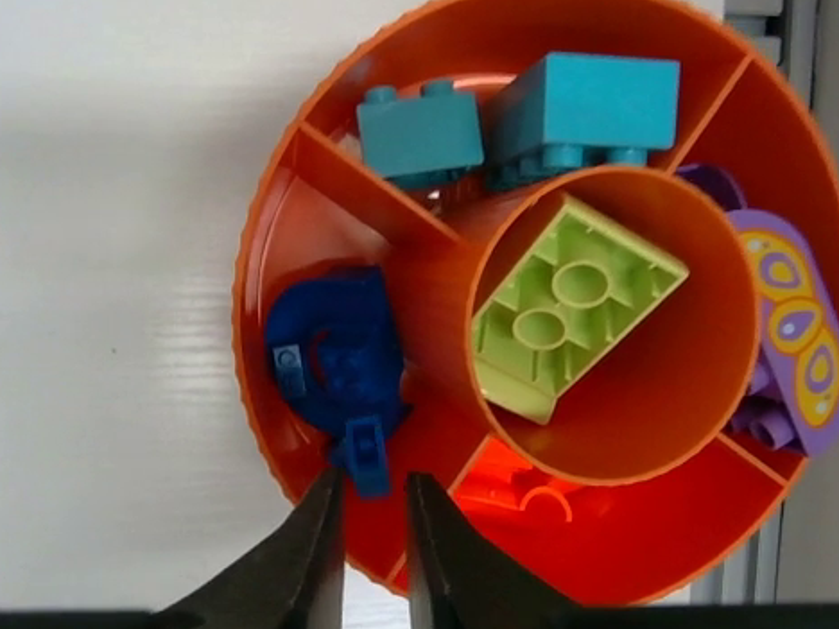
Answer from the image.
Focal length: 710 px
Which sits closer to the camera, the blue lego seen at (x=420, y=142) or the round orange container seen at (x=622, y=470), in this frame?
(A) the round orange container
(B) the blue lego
(A)
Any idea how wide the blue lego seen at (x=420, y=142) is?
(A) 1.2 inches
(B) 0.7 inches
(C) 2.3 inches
(A)
